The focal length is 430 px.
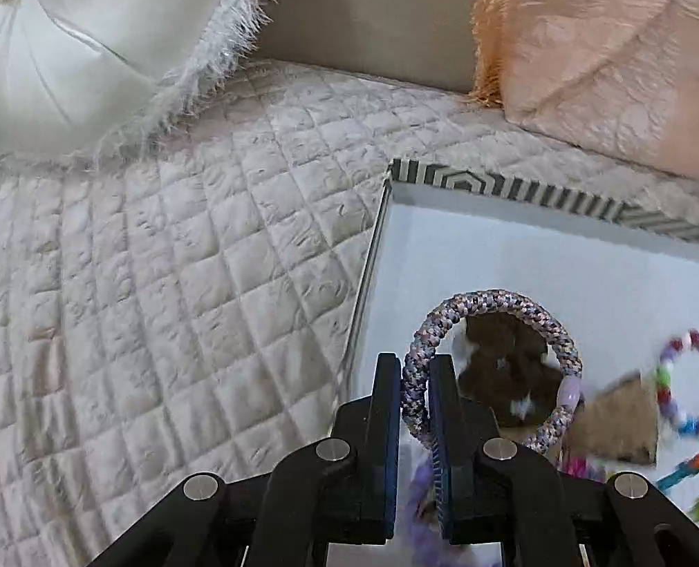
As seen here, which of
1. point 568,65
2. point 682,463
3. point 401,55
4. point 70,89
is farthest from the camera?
point 401,55

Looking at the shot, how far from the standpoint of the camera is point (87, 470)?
18.7cm

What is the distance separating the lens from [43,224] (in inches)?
10.63

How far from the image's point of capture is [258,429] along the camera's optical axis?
203mm

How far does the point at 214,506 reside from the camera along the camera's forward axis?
66 mm

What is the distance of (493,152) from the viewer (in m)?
0.29

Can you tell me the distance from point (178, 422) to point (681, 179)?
416mm

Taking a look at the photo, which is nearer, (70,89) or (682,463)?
(682,463)

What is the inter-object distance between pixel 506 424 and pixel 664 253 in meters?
0.18

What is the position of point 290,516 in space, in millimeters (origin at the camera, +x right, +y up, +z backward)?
(-11, -39, -64)

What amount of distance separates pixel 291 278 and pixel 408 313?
2.77 inches

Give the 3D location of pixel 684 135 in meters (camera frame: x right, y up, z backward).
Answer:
(0.262, 0.118, -0.246)

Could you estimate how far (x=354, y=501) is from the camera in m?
0.07

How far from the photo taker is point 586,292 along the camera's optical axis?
0.739 ft

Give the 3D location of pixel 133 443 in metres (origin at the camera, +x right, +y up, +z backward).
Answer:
(-0.118, -0.085, -0.197)

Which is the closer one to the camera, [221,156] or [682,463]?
[682,463]

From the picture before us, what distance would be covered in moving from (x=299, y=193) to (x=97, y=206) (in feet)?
0.51

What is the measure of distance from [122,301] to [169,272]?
0.04 meters

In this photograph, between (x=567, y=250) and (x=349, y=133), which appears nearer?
(x=567, y=250)

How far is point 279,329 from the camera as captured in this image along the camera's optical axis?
0.23m

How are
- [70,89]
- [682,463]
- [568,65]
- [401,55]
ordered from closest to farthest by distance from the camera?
[682,463] < [70,89] < [568,65] < [401,55]

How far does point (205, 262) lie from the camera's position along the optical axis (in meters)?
0.25

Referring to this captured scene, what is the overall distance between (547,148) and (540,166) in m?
0.03
